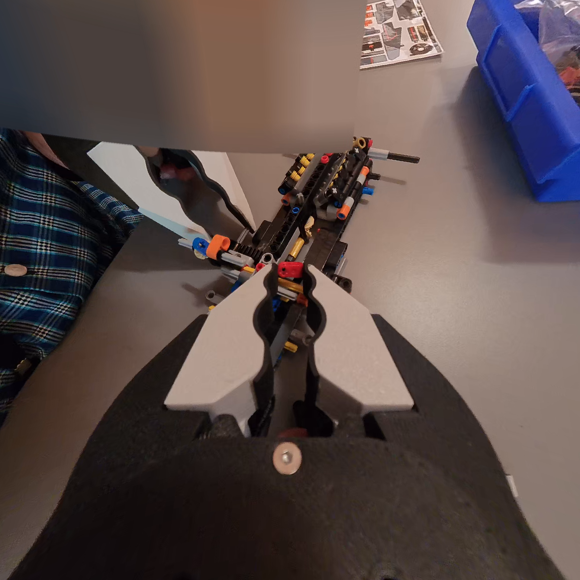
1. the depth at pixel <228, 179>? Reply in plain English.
That's 17 cm.
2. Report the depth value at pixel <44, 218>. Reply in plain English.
It's roughly 18 cm from the lens.
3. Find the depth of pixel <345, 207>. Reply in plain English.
It's roughly 17 cm from the lens.
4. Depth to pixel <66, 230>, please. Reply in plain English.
I'd estimate 19 cm.
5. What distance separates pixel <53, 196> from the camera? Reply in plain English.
Maybe 19 cm.
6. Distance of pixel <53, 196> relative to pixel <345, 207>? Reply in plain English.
Best guess: 22 cm.
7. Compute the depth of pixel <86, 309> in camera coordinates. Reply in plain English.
Somewhere near 20 cm.
